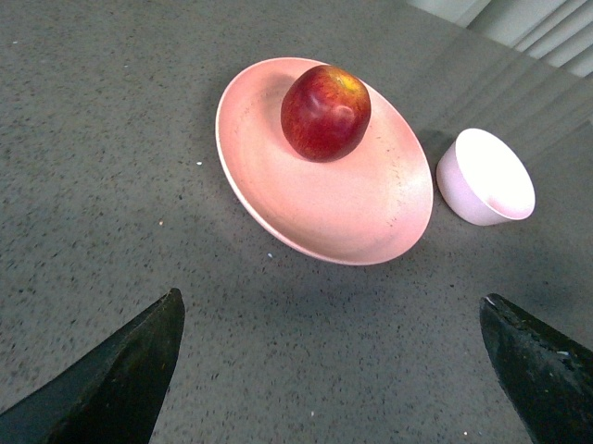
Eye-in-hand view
the apple near (326, 113) - width (centimeters): 8
the apple near (326, 113) depth estimate (centimeters): 30
